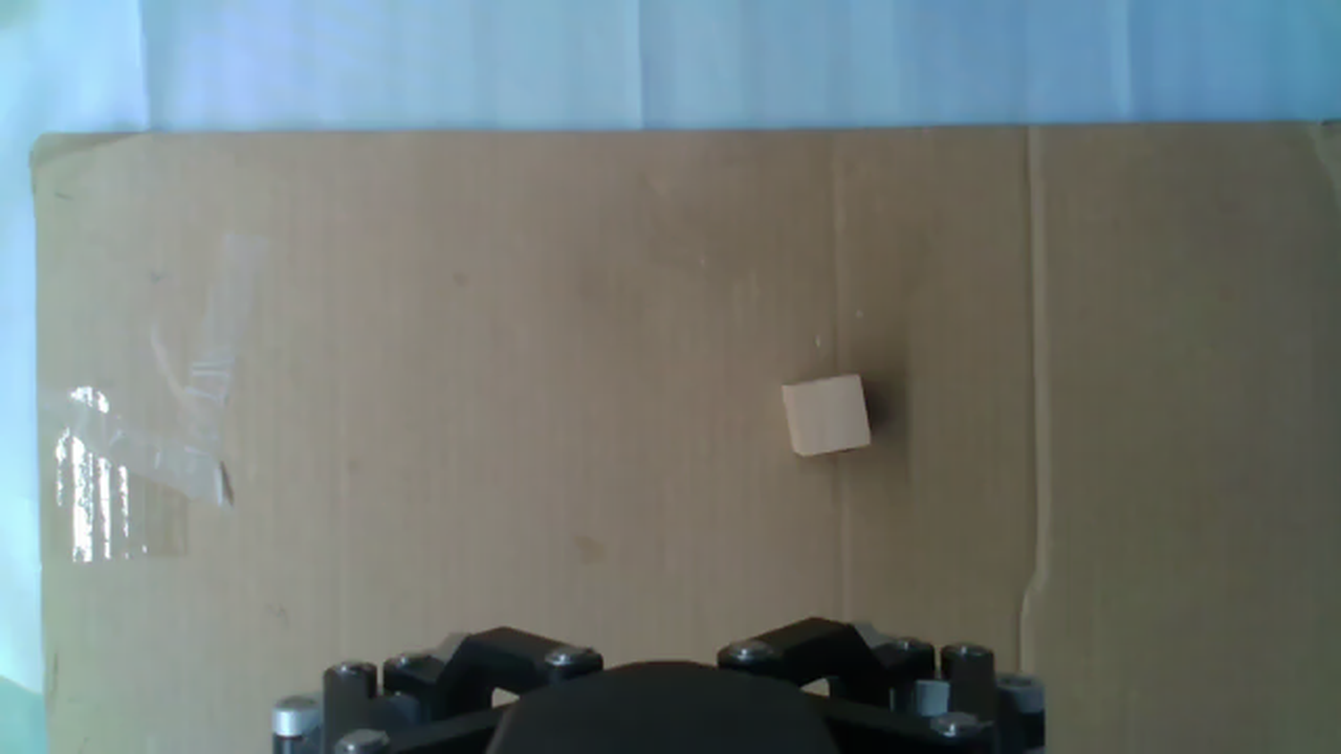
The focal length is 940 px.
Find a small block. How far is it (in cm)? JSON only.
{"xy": [826, 401], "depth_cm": 39.5}
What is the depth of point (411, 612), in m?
0.417
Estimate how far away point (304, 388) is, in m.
0.416
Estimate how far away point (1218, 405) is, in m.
0.424
